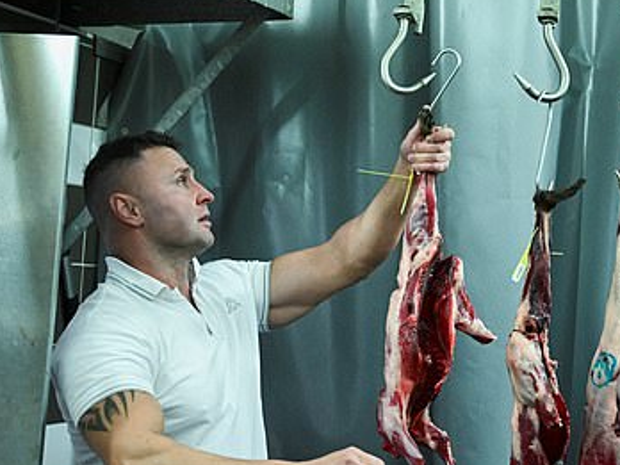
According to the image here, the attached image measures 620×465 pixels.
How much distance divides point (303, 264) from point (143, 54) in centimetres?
75

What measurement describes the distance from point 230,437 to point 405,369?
20.4 inches

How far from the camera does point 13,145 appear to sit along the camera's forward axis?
245cm

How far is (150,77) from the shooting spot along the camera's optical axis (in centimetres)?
309

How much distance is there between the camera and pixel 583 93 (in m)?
2.62

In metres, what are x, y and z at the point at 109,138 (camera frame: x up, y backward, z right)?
(0.23, -3.13, -0.50)

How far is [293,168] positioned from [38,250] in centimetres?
76

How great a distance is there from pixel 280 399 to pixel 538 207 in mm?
1119

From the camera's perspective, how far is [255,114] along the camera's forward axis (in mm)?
3006

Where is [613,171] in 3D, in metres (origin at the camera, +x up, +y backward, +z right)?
(0.13, -2.58, 0.64)

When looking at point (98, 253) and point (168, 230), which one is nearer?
point (168, 230)

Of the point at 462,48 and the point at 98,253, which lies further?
the point at 98,253

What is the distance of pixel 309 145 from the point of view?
9.70 ft

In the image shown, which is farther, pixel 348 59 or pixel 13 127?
pixel 348 59

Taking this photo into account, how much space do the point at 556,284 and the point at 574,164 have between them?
0.85 feet

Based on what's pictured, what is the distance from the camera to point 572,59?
263 centimetres

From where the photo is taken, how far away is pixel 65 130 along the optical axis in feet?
7.93

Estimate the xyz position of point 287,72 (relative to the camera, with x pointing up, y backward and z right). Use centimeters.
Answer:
(38, -297, -5)

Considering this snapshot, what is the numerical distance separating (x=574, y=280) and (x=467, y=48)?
0.55m

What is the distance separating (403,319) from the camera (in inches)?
82.7

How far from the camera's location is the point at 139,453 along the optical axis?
2.11 m
